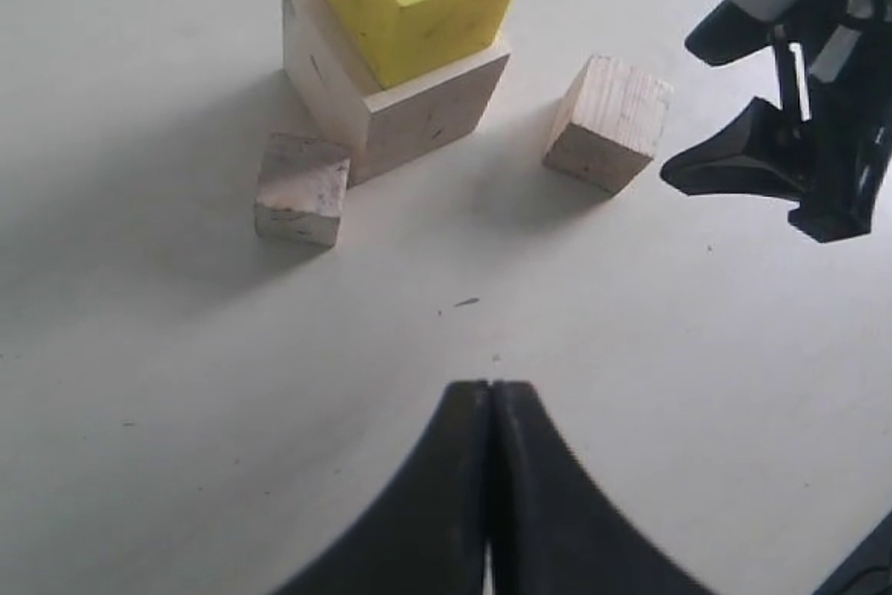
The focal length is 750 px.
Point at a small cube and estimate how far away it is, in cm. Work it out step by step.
Location: (606, 132)
Edge pixels: (586, 180), (635, 67)
Size in the image = sqrt((635 - 586)^2 + (180 - 67)^2) = 123 px
Actual size: about 6.7 cm
Depth = focal length * actual size / size in the image = 750 * 6.7 / 123 = 40.9 cm
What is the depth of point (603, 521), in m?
0.079
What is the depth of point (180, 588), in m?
0.318
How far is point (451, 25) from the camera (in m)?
0.317
